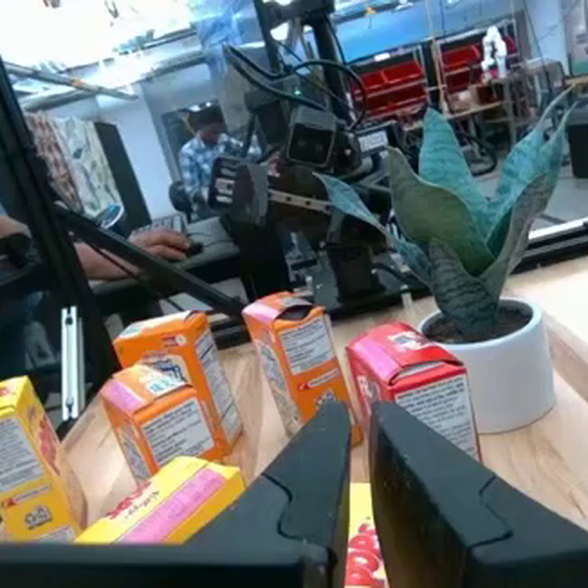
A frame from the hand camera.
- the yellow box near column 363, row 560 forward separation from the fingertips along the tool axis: 4 cm
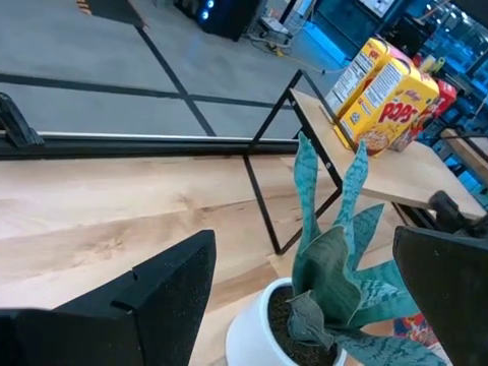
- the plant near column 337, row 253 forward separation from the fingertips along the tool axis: 7 cm
